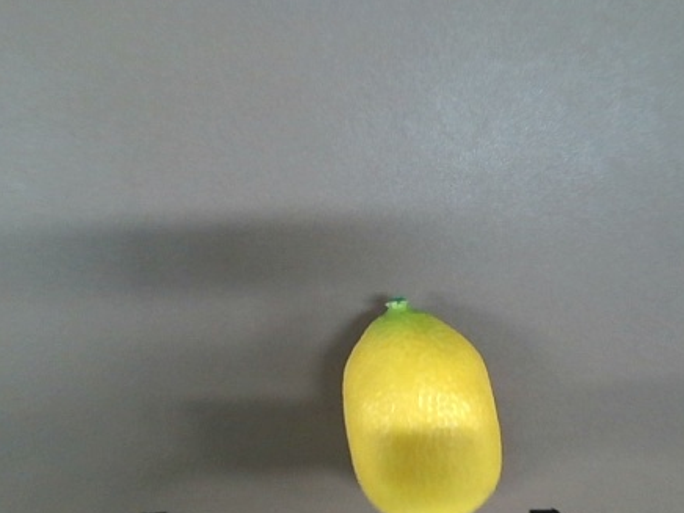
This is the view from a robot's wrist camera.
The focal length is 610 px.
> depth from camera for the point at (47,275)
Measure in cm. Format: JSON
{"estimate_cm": 27.7}
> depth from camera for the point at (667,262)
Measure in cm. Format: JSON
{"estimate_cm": 25.2}
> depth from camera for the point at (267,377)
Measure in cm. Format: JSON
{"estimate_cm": 27.4}
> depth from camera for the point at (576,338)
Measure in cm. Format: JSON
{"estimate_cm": 25.9}
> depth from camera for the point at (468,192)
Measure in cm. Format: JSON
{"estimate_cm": 25.6}
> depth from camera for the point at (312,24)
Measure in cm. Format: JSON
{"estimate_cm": 25.4}
